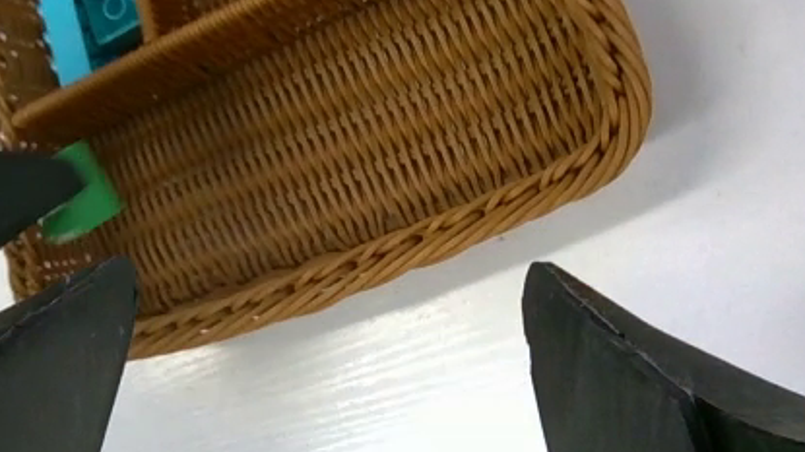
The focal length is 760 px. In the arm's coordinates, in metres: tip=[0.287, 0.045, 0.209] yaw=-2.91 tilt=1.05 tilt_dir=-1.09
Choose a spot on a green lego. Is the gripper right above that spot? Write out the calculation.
Green lego: at (97, 204)
Where the gripper would land: (526, 281)
Error right in the image ~ -0.146 m
Error up in the image ~ 0.029 m
Image right, in the arm's axes = (cos(yaw), sin(yaw)) = (cos(-2.91), sin(-2.91)) = (-0.973, -0.230)
Image up, in the arm's axes = (-sin(yaw), cos(yaw)) = (0.230, -0.973)
Move = error right * image right + error up * image up = -0.146 * (-0.973, -0.230) + 0.029 * (0.230, -0.973) = (0.149, 0.005) m
Goal = tip + move = (0.287, 0.045) + (0.149, 0.005) = (0.436, 0.050) m
Length of the move = sqrt(0.149**2 + 0.005**2) = 0.149 m
Lined up (within 0.02 m)? 0.149 >= 0.02, so no
